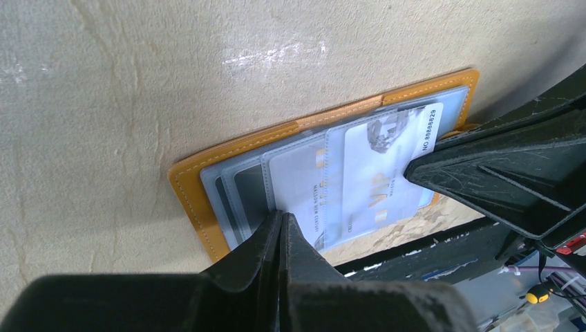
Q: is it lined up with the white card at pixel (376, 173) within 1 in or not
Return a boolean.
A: False
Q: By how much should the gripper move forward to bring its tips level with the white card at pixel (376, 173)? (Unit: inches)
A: 1.1
